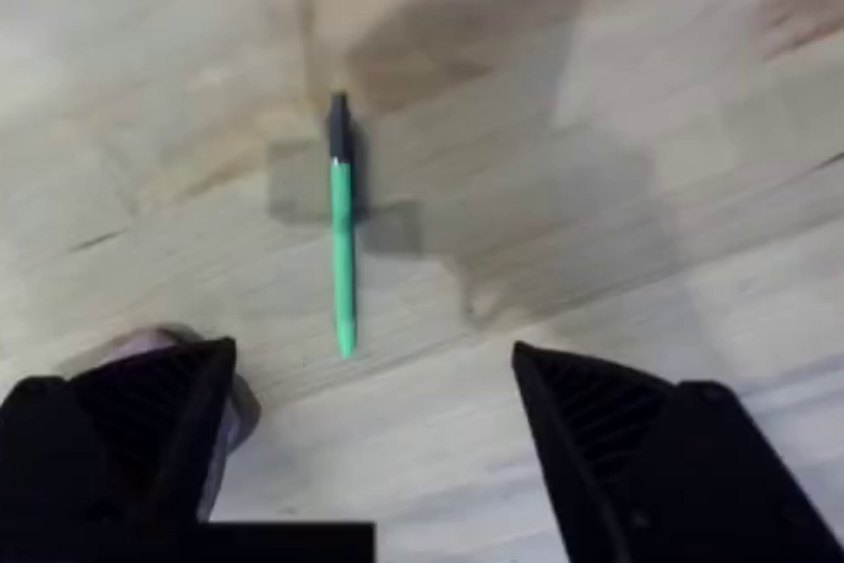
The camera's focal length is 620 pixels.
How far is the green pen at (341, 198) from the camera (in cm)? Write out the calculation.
Real size ~ 14.8 cm
Endpoints: (339, 92), (344, 357)
Size in pixels = sqrt((344 - 339)**2 + (357 - 92)**2) = 265 px
Depth = focal length * real size / size in pixels = 620 * 14.8 / 265 = 34.6 cm
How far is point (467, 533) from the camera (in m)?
0.412
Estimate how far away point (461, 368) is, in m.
0.364
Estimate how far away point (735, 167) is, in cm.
30.9
